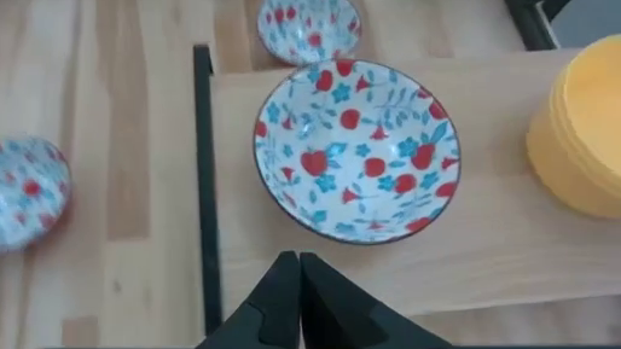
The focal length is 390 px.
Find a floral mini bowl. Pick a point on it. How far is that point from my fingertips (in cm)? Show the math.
Where the fingertips would meet: pixel (298, 264), depth ≈ 10.9 cm
Floral mini bowl: pixel (357, 145), depth ≈ 27.8 cm
Ahead = object depth - fingertip depth = 27.8 - 10.9 = 16.9 cm
Right of the fingertips ≈ 5.8 cm
Down from the fingertips ≈ -5.5 cm
Straight-line distance = sqrt(ahead^2 + right^2 + down^2) = sqrt(16.9^2 + 5.8^2 + (-5.5)^2) = 18.7 cm
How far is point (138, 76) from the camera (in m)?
0.494
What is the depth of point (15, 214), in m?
0.419
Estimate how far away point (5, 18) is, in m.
0.528
